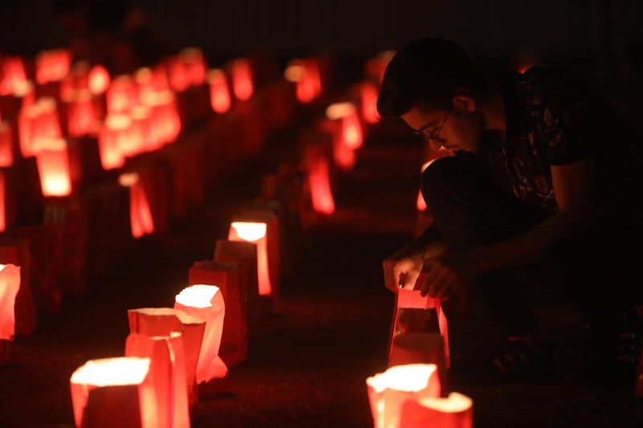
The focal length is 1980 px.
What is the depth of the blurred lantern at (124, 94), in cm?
1305.2
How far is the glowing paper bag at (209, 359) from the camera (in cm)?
485.5
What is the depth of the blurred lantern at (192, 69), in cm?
1710.7
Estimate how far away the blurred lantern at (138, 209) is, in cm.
801.1
